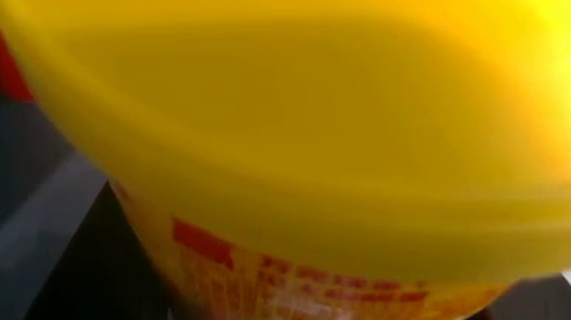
the spot at pixel (21, 98) camera range ... 32.2 cm.
range to the spot at pixel (49, 243) ... 28.4 cm.
the spot at pixel (47, 240) range from camera ... 28.4 cm.
sensor-to-spot at pixel (67, 206) distance ... 29.9 cm.
distance between the spot at pixel (17, 254) and the spot at pixel (21, 98) ... 11.1 cm.
range to the spot at pixel (17, 254) ... 27.4 cm.
